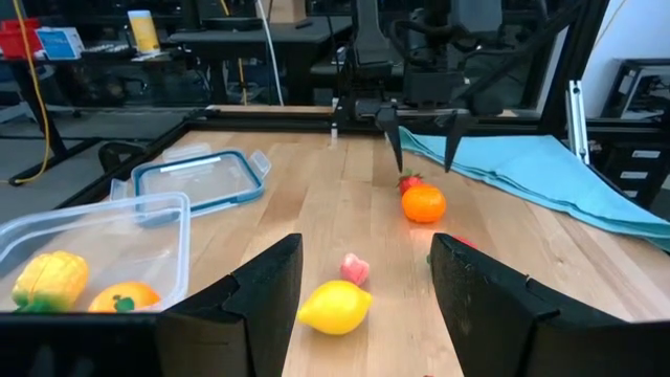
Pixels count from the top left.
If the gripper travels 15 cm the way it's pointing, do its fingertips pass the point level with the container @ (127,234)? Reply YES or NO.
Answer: NO
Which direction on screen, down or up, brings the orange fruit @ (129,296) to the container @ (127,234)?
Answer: up
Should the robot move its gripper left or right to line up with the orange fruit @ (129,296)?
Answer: left
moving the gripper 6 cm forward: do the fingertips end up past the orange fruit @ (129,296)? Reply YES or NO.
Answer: NO
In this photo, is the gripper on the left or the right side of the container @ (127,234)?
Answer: right
